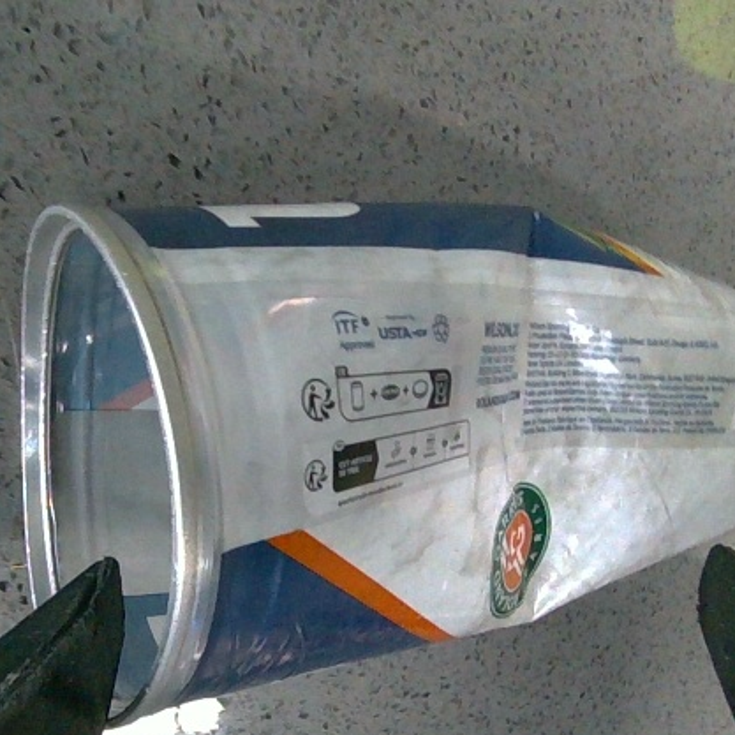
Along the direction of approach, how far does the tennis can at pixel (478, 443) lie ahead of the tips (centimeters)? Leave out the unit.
3.3

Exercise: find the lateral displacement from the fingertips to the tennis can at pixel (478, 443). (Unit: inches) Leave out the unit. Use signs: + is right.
0.7

